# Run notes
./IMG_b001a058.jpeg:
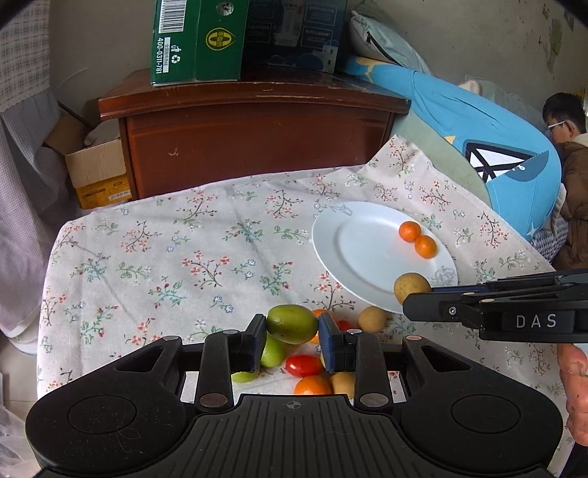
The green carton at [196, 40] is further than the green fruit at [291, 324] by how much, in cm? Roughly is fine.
9 cm
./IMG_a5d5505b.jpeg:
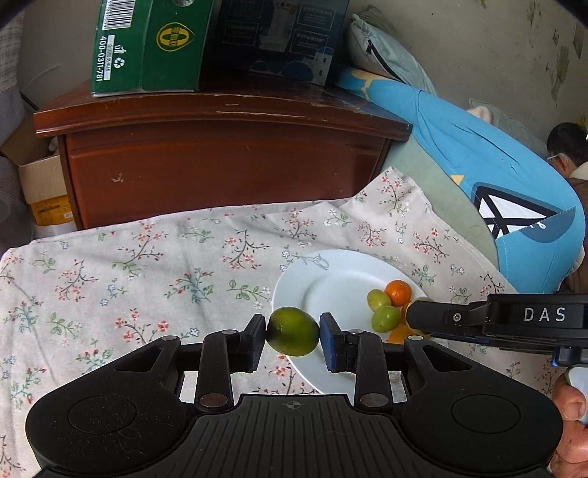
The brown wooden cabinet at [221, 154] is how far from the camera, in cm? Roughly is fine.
30 cm
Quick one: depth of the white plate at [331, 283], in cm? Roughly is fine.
31 cm
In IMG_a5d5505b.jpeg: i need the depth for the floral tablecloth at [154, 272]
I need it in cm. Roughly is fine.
27 cm
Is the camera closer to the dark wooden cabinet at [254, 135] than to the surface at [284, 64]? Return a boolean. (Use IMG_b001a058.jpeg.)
true
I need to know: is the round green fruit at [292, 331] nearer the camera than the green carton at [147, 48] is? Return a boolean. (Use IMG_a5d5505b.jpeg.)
true
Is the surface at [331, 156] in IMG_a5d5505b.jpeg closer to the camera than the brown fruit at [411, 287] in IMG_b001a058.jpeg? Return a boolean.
false
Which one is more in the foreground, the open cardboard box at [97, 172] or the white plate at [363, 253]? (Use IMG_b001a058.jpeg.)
the white plate
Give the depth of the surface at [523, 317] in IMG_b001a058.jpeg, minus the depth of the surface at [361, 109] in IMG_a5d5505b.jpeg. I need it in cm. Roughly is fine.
-24 cm
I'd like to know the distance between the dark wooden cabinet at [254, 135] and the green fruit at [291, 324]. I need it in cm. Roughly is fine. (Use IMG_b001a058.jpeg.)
32 cm
